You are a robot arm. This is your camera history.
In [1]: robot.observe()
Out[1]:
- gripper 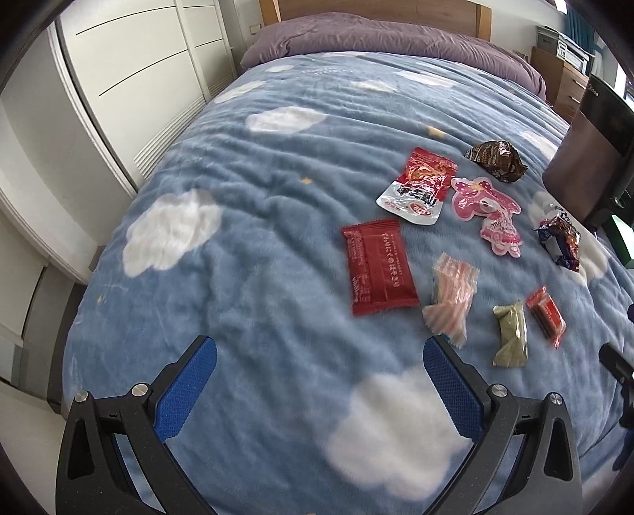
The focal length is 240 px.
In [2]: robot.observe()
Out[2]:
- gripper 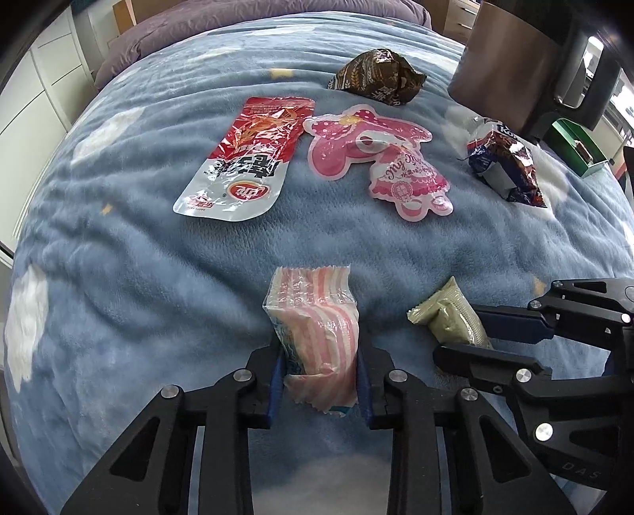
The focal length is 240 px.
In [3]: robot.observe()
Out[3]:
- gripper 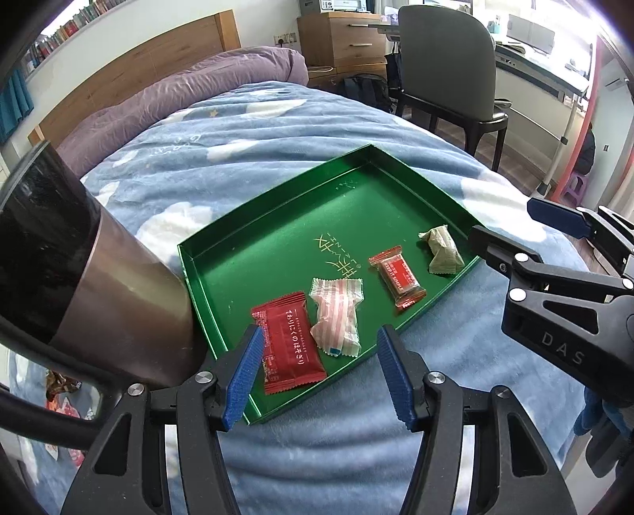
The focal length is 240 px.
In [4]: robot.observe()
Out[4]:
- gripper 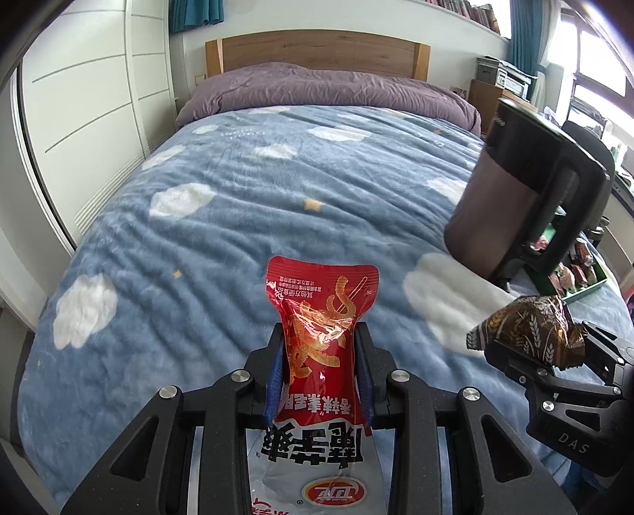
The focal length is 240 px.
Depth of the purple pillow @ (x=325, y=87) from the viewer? around 903 mm
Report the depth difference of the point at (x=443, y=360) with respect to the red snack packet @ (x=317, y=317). around 100 mm
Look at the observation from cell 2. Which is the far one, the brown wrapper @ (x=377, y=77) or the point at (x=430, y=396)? the brown wrapper @ (x=377, y=77)
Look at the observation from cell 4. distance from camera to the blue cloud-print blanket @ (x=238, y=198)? around 381 mm
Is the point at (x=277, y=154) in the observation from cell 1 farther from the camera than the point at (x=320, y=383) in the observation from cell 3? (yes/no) yes
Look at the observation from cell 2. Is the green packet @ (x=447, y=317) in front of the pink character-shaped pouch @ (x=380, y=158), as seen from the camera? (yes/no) yes
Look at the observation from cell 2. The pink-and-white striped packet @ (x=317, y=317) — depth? around 89 mm
